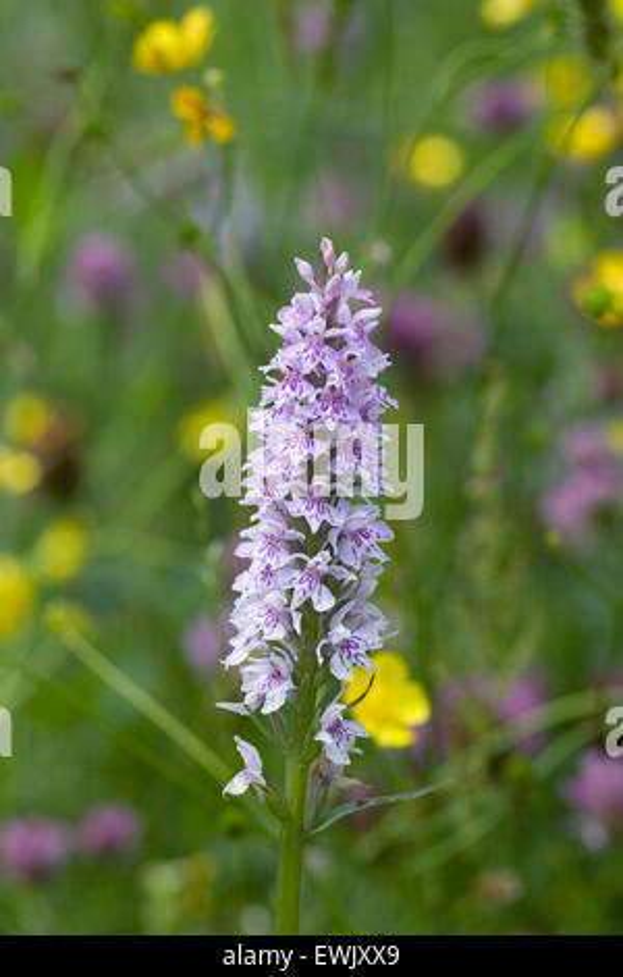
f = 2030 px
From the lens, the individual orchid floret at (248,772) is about 13 inches away.
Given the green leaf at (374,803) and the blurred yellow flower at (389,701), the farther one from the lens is the blurred yellow flower.
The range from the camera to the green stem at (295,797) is 14 inches.
